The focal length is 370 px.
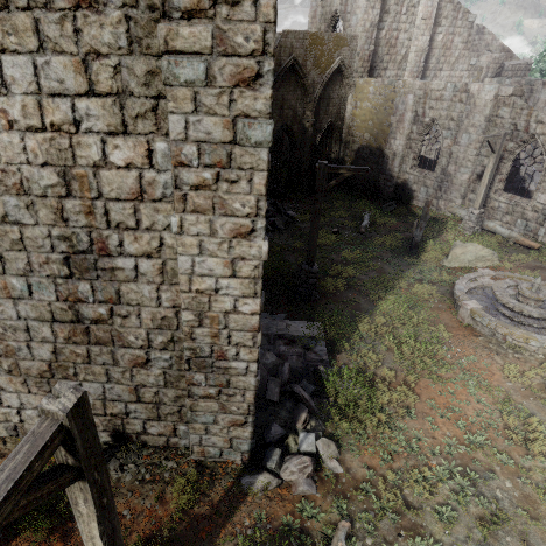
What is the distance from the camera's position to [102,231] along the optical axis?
221 inches

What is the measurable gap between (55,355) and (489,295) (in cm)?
1304

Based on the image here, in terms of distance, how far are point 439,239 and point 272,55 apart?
1651cm

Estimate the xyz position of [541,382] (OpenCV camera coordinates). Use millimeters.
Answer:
(6771, 2753, 10307)

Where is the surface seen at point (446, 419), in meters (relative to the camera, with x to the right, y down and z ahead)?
(3.88, 3.31, 9.02)

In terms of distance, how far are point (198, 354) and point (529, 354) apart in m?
9.71

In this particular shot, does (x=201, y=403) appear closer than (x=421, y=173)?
Yes

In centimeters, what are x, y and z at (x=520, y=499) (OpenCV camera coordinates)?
(459, 423, 760)

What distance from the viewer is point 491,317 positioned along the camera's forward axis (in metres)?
11.8

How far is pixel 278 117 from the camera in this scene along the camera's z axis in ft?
77.8

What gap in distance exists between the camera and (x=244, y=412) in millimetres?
7125

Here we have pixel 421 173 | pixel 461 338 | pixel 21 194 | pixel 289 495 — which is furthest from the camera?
pixel 421 173

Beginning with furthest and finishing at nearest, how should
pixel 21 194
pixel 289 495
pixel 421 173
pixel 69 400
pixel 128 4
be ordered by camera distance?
pixel 421 173 → pixel 289 495 → pixel 21 194 → pixel 128 4 → pixel 69 400

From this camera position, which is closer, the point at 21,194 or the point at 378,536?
the point at 21,194

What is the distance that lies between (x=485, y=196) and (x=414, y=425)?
14.1 metres

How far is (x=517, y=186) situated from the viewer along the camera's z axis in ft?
78.5

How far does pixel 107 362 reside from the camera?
692 cm

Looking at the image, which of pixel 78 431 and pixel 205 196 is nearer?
pixel 78 431

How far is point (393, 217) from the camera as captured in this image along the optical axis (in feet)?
71.7

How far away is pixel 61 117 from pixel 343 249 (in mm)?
14299

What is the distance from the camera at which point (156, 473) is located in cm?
748

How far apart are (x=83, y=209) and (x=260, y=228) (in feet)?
8.99

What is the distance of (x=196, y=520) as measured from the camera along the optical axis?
674 cm
